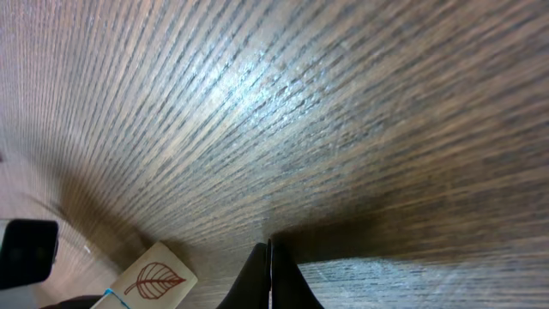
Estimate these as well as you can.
From where this photo was taken, how far away is point (184, 176)? Tell me briefly.

Close to 103 millimeters.

distance from camera to point (278, 189)? Tell me briefly.

It's about 81 millimeters away.

How far is point (92, 233) from point (184, 190)? Tell me briefly.

Straight line: 148 millimeters.

Quick one: depth of point (170, 239)? Tell me briefly.

139 millimeters from the camera.

